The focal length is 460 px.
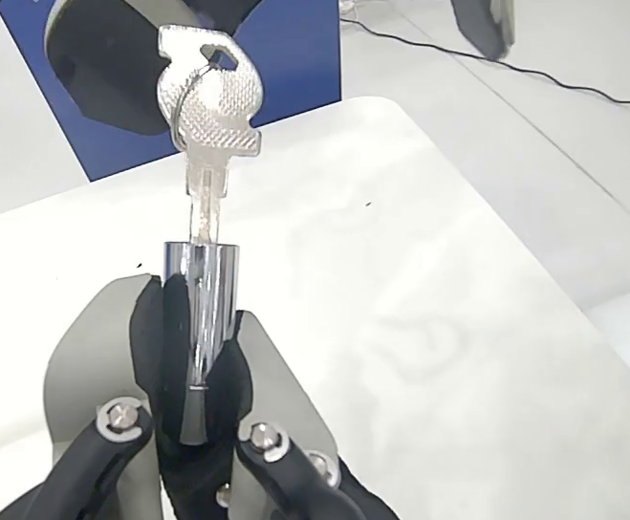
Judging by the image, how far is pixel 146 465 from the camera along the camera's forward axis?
0.08 metres

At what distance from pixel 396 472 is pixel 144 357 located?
0.907ft

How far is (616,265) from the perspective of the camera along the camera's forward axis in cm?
123.6

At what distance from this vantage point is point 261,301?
444 mm

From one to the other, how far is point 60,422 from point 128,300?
3.5 centimetres

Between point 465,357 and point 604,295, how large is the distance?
37.02 inches

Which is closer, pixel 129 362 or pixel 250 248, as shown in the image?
pixel 129 362

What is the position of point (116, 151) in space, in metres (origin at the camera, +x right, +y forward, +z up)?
(-0.293, 0.663, 0.167)

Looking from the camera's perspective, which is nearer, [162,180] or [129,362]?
[129,362]

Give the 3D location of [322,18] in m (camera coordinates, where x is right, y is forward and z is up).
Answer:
(0.007, 0.633, 0.304)

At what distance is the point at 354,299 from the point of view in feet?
1.44

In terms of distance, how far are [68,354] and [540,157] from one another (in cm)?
160.6

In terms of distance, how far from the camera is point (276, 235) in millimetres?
502

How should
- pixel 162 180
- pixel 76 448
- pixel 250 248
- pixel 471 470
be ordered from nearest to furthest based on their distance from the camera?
pixel 76 448 → pixel 471 470 → pixel 250 248 → pixel 162 180

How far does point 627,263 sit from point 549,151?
1.423 ft

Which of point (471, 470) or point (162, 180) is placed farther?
point (162, 180)

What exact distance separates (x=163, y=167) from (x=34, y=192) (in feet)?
4.48

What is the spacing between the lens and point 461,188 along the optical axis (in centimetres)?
52.8

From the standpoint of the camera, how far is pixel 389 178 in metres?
0.55

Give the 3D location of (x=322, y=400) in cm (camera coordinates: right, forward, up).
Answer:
(0.7, 37.1, -11.2)

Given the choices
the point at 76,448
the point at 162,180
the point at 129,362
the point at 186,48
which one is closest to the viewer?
the point at 76,448

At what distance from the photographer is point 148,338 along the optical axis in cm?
11.0

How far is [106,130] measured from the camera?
2.109 ft
